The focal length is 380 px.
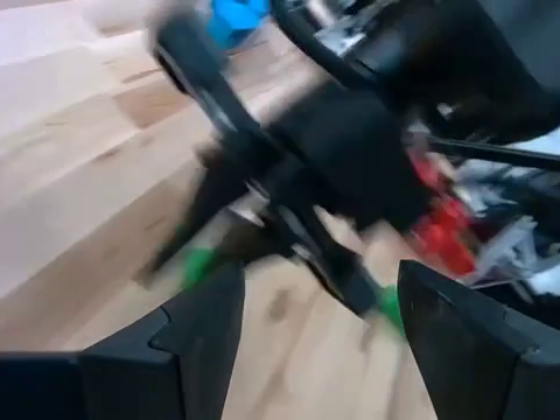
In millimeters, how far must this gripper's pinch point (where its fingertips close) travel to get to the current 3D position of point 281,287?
253

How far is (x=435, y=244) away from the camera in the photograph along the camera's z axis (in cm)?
53.3

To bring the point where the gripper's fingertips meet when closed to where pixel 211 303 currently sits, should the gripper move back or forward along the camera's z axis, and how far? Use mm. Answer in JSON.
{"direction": "back", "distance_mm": 33}

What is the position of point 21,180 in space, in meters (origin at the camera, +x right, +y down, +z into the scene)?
(-0.172, -0.020, 0.255)

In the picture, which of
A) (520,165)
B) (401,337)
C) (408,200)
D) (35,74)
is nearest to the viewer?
(408,200)

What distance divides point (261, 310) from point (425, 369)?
0.824 ft

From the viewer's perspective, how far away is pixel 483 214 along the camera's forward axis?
0.654m

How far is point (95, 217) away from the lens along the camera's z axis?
27.5 cm

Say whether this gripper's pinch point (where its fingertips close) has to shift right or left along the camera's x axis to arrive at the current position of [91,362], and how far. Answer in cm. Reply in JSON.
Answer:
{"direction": "left", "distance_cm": 3.2}

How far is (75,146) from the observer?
0.949ft

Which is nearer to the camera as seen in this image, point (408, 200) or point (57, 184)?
point (408, 200)

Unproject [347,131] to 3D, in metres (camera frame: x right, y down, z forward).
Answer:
(0.027, -0.031, 0.150)

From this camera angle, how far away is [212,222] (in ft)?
0.636

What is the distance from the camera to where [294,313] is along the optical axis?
351 mm

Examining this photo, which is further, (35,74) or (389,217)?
(35,74)

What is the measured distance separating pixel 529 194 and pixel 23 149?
2.215 ft

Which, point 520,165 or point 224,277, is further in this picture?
point 520,165

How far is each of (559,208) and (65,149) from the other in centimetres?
66.9

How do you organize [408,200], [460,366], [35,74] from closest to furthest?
1. [460,366]
2. [408,200]
3. [35,74]

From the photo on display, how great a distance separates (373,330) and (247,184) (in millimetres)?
293

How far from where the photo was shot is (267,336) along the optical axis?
0.322m

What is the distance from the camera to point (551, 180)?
0.576m

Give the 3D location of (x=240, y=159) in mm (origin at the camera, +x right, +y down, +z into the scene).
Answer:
(-18, -24, 178)

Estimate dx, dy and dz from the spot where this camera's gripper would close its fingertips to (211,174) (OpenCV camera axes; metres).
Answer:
(-0.047, -0.038, 0.081)

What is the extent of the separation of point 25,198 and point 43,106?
0.080 meters

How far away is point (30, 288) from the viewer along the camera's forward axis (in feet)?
0.757

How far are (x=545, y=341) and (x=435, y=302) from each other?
2.4 centimetres
